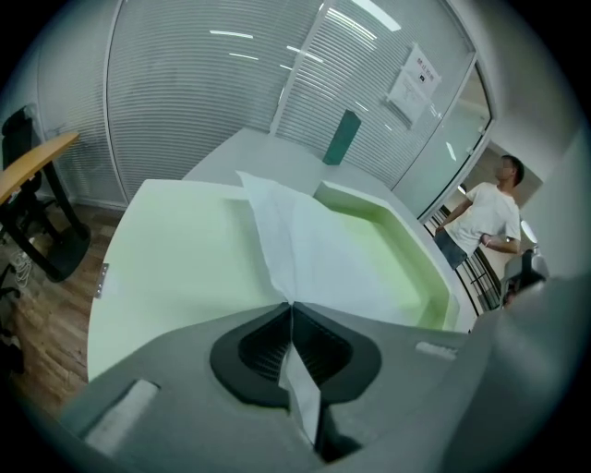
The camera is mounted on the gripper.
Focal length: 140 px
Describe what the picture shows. A gripper holds a thin white sheet over a pale-green surface and a shallow pale-green tray in an office with glass partitions and blinds, while a person in a white T-shirt stands at the right.
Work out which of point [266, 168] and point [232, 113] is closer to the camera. point [266, 168]
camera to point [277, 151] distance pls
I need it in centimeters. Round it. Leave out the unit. 50
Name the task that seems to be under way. picking up a thin white sheet
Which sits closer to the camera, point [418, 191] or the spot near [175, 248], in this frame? spot near [175, 248]
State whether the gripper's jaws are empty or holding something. holding something
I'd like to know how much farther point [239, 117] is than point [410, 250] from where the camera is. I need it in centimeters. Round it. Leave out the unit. 33
